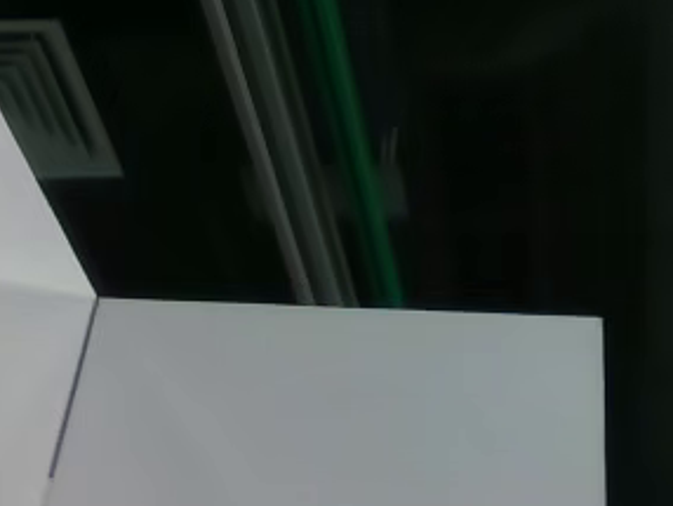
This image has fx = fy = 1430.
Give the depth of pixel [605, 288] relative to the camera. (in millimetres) 4050 mm.
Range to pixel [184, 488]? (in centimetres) 105.9 cm.
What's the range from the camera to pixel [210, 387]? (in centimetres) 111.7 cm.
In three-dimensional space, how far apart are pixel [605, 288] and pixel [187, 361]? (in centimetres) 304.5 cm.
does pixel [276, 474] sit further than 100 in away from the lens No.
